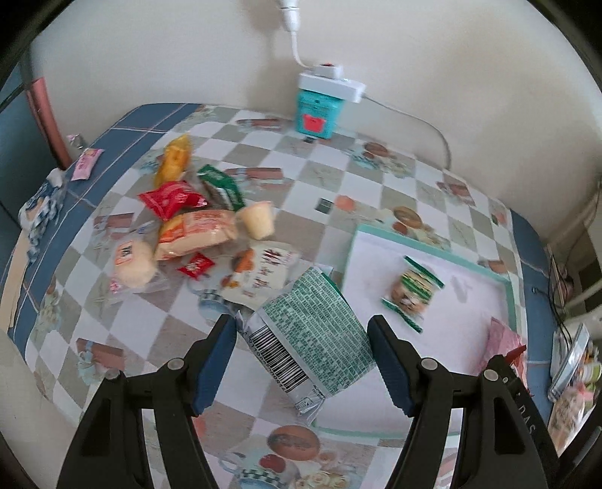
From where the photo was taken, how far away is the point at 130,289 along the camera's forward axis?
7.88 inches

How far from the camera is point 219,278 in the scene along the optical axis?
25.3cm

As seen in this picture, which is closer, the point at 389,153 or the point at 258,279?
the point at 258,279

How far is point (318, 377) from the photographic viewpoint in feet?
0.311

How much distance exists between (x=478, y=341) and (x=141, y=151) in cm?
67.6

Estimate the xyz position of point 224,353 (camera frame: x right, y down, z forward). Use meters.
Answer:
(-0.032, 0.041, 0.090)

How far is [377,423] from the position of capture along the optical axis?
188mm

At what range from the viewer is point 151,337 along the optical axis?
208 millimetres

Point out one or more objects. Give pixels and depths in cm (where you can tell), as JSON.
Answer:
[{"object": "teal box", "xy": [314, 112], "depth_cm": 35.7}, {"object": "pink sachet", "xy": [87, 162]}, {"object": "green-and-silver snack bag", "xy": [309, 335], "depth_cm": 10.0}, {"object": "small green-striped cookie pack", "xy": [412, 288], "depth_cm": 24.5}]

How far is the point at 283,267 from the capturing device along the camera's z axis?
24.9 centimetres

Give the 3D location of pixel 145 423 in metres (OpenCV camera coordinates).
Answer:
(-0.165, 0.176, 0.157)

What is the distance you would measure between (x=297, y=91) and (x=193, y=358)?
1.642 feet

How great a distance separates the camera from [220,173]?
271mm

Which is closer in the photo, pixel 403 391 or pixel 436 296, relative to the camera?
pixel 403 391

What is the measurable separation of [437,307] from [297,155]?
12.75 inches

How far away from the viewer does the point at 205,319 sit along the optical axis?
0.228 metres

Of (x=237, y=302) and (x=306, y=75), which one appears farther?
(x=306, y=75)

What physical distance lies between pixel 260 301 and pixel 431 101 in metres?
0.460
